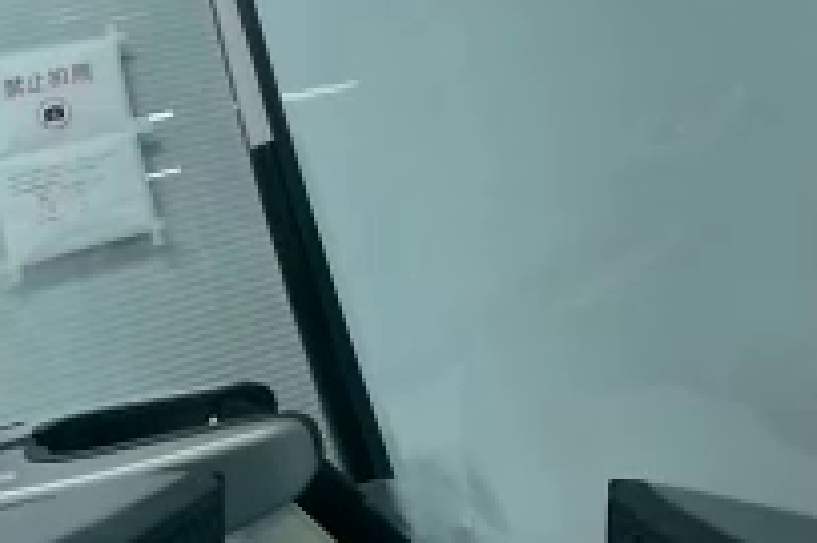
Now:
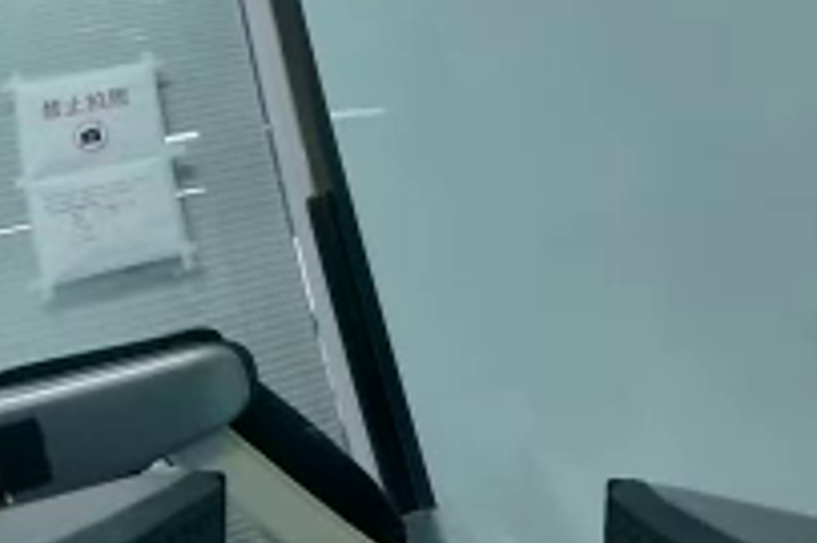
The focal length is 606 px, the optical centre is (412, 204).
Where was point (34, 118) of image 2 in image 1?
out of view
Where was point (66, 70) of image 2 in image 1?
[28, 47]
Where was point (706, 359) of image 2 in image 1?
[664, 298]
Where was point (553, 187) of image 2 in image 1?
[489, 112]
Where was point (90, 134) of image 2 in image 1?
[54, 111]
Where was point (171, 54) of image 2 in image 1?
[135, 29]
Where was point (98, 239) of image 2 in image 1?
[64, 218]
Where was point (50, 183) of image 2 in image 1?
[14, 162]
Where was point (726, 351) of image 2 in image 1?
[687, 287]
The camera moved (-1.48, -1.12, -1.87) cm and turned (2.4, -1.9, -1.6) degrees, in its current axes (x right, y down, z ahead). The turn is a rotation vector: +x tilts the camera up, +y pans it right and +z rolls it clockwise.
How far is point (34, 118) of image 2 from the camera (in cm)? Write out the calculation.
Match in image 1: out of view, so can't triangulate
Estimated depth ≈ 116.6 cm
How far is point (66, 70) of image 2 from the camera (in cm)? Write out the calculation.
Match in image 1: (28, 47)
Lens distortion: too large to triangulate
Estimated depth ≈ 121.5 cm
